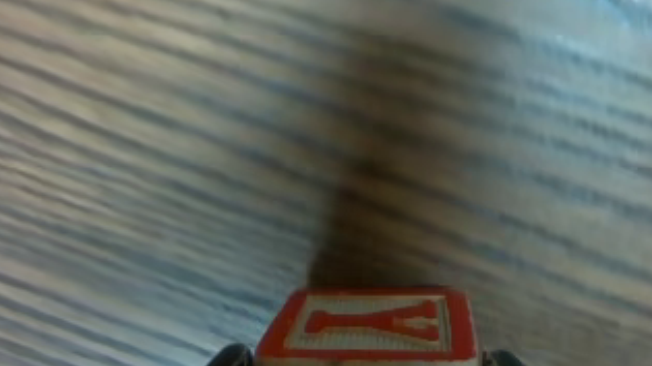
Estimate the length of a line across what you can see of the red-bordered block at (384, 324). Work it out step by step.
Real size: about 2.9 cm
Edge pixels: (272, 324), (472, 324)
Apparent size = 472 - 272 = 200 px
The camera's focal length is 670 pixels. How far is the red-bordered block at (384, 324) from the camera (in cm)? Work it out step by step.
Distance from the camera = focal length * real size / apparent size = 670 * 2.9 / 200 = 9.7 cm
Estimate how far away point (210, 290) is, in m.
0.122
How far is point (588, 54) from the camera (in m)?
0.113
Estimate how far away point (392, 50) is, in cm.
11.6
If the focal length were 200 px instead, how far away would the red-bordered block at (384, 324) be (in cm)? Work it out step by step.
Distance from the camera = focal length * real size / apparent size = 200 * 2.9 / 200 = 2.9 cm
